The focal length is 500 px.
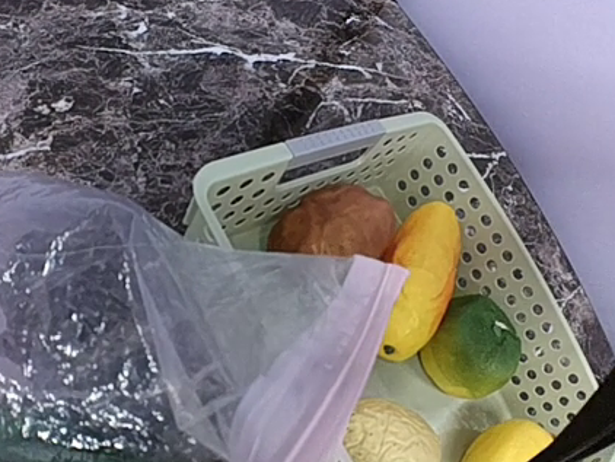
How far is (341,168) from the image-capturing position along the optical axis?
12.92 inches

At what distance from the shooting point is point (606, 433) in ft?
0.548

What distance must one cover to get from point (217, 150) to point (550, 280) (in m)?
0.361

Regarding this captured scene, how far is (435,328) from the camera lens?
0.311 metres

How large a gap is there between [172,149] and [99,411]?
0.606ft

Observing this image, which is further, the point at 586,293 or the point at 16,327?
the point at 586,293

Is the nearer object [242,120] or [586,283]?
[242,120]

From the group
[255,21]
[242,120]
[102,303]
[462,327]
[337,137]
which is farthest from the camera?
[255,21]

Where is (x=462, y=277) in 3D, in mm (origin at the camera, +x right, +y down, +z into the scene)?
(118, 35, 367)

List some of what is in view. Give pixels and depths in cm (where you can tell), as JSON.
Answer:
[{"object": "bag", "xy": [10, 311], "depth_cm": 21.0}, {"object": "pink zipper strip", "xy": [325, 370]}]

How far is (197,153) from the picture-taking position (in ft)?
1.114

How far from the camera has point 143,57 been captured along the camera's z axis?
14.06 inches

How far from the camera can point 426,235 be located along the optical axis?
12.86 inches

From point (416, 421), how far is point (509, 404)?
0.522 feet

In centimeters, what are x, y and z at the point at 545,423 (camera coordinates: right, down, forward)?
(18.5, 14.5, 33.6)

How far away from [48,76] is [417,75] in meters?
0.384

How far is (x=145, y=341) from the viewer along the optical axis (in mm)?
244

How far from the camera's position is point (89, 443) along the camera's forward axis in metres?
0.208
